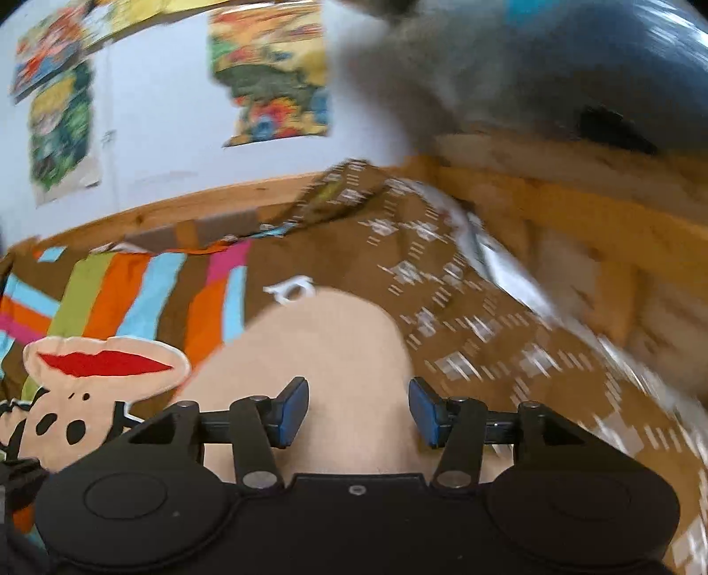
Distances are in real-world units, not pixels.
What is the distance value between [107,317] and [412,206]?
56.8 cm

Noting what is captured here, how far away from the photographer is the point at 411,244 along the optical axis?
458mm

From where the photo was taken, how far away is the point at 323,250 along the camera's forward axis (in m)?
0.520

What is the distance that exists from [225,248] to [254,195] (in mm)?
125

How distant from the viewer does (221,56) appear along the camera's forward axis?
0.537 metres

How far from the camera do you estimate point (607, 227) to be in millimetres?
258

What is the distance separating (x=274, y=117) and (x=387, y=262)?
1.495 feet

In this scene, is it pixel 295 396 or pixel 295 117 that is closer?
pixel 295 396

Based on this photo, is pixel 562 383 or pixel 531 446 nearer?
pixel 531 446

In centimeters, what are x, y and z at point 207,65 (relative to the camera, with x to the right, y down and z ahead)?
(-34.1, -53.9, 54.1)

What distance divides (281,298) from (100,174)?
61.8 centimetres

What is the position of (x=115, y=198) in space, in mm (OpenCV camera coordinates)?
(-597, -261, 618)

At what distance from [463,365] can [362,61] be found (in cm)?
68.9

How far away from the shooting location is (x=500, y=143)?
1.462 feet

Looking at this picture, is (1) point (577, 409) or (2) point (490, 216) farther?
(2) point (490, 216)

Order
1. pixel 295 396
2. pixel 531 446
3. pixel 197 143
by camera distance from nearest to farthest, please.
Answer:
pixel 531 446 < pixel 295 396 < pixel 197 143

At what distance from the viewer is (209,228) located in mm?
645

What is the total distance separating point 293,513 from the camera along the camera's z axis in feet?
0.155

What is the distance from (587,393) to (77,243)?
93.9cm

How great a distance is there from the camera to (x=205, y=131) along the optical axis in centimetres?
61.1

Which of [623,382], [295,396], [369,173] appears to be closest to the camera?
[295,396]

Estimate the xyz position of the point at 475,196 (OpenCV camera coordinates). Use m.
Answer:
(0.195, -0.184, 0.512)

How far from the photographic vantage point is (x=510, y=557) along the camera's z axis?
34 millimetres
